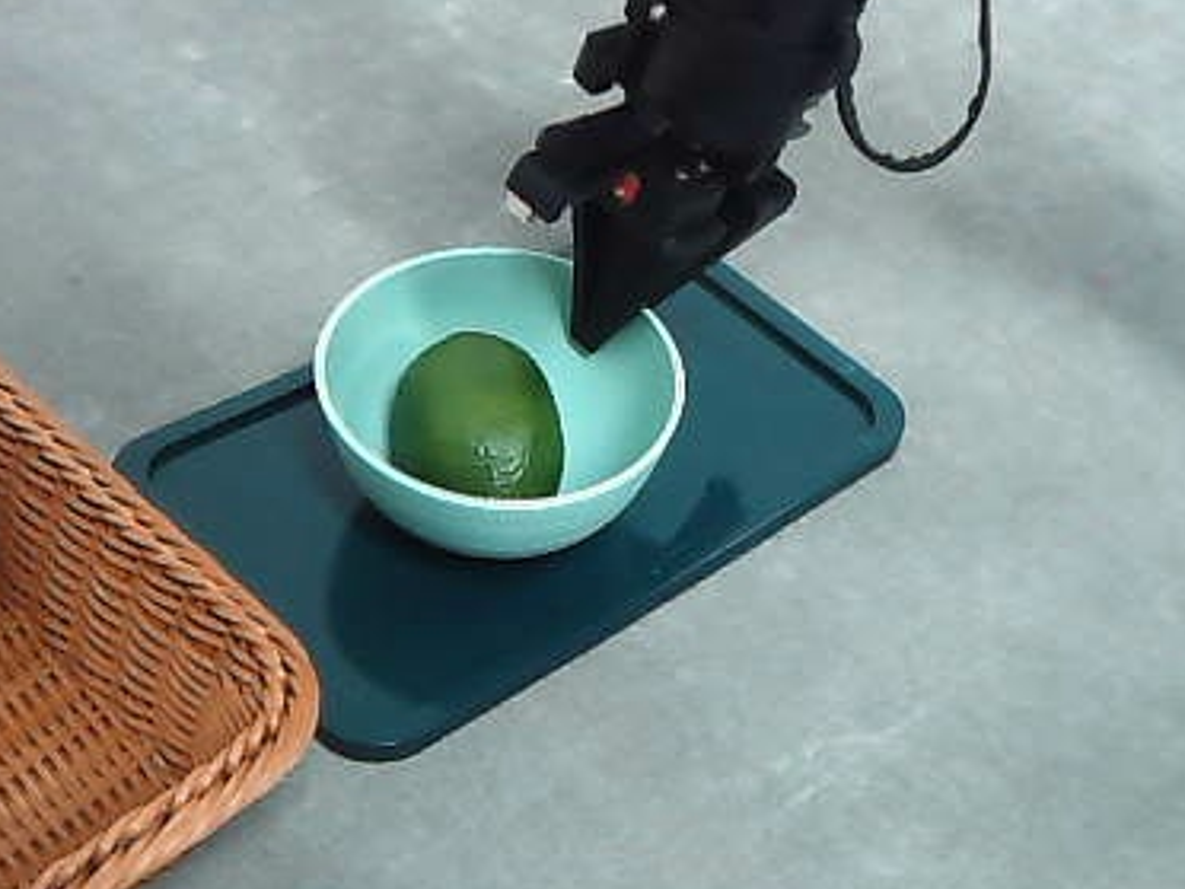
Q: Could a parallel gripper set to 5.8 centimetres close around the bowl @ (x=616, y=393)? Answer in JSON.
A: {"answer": false}
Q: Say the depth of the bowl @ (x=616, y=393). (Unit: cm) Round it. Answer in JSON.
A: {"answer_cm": 51}
